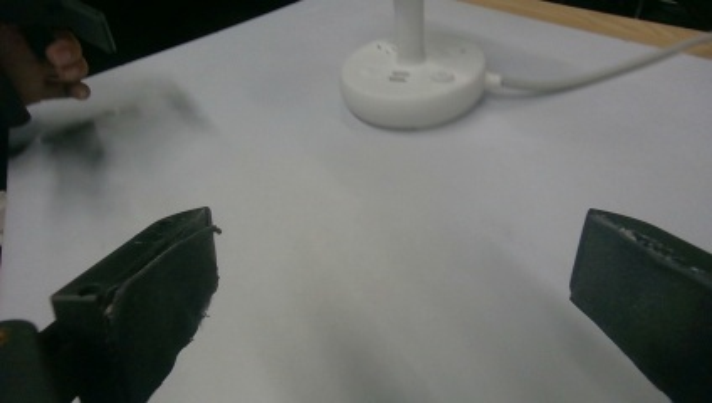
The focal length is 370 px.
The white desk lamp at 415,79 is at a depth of 267 millimetres.
